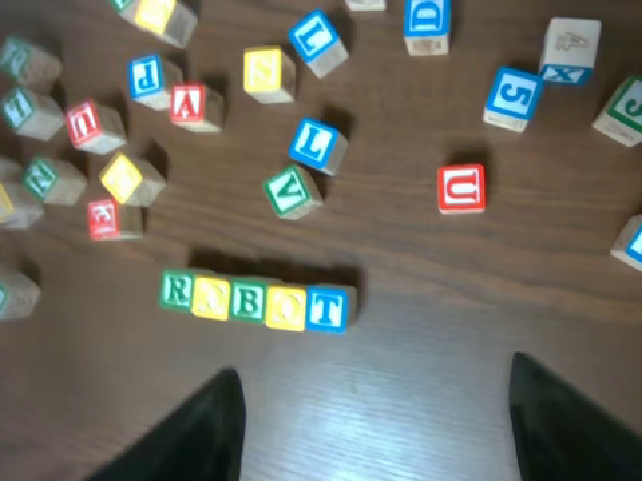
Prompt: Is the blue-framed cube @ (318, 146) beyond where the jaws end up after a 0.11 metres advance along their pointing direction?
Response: yep

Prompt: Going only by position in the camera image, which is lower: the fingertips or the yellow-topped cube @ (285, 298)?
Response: The fingertips are lower in the camera image.

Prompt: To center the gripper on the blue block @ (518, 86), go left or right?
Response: Right, as far as I can tell.

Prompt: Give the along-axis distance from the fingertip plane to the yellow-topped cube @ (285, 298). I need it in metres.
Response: 0.194 metres or so.

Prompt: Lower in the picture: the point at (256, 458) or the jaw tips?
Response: The point at (256, 458) is lower in the picture.

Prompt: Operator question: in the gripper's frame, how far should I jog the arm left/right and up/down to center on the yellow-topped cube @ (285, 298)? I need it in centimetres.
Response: The gripper should go 5.7 centimetres left and 9.8 centimetres down.

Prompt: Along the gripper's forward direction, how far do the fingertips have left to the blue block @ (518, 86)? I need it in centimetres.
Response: 22.4 centimetres more.

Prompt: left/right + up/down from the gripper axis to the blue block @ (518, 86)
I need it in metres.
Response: In the end effector's frame, pointing the fingers straight at the blue block @ (518, 86) calls for a shift of 0.099 metres right and 0.045 metres up.

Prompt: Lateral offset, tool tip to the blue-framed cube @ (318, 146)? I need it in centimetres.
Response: Looks like 3.3 centimetres left.

